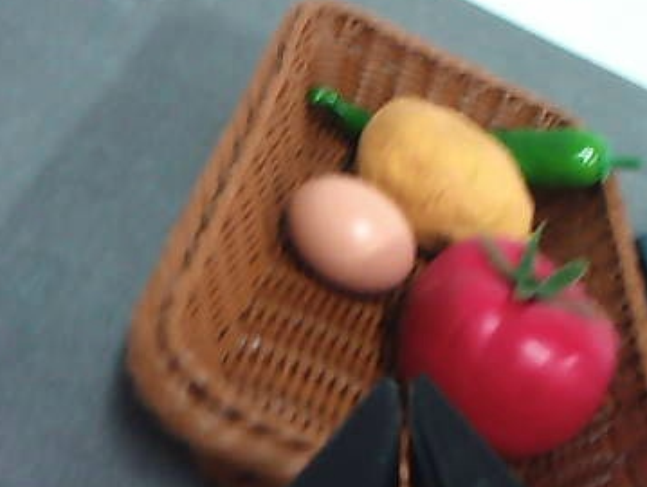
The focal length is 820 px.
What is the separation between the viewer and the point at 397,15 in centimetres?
62.9

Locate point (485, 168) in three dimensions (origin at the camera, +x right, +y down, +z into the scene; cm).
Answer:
(7.4, -3.4, 36.9)

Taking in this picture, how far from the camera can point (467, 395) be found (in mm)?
285

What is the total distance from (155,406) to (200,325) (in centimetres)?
5.7

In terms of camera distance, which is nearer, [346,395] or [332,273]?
[346,395]

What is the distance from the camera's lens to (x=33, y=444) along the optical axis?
0.268m

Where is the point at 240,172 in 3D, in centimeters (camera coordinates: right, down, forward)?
(-3.0, -2.6, 30.2)

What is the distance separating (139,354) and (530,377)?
0.129 m

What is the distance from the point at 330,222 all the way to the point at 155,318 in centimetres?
11.1

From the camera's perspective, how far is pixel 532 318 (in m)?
0.284

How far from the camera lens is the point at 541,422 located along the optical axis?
0.928ft

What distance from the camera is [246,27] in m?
0.515

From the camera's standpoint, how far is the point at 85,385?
0.949 ft

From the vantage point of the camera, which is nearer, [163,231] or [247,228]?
[247,228]

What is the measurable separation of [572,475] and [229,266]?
153mm

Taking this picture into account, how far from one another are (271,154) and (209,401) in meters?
0.148

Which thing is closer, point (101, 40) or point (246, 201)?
point (246, 201)

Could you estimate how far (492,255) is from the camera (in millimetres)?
302

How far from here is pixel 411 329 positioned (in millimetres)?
305

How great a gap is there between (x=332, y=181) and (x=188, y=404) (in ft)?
0.479

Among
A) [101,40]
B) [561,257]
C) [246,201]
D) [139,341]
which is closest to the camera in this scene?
[139,341]

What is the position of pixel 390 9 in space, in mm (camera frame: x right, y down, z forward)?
(52, -183, 630)

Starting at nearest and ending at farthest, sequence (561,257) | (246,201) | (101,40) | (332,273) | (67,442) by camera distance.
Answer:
(67,442)
(246,201)
(332,273)
(561,257)
(101,40)
